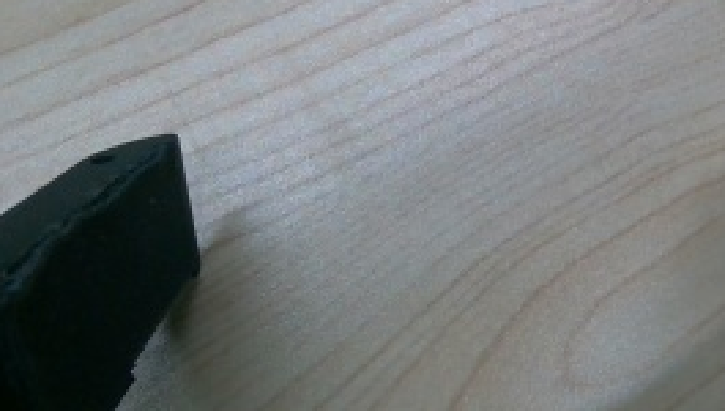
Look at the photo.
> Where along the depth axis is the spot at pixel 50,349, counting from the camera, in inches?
approximately 2.4 in
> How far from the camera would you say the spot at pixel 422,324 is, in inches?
approximately 3.6 in
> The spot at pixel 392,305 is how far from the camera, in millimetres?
approximately 94 mm
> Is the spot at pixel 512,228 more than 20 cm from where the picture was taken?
nope
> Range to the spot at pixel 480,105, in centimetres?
approximately 10.3 cm
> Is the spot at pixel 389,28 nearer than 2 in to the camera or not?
nope
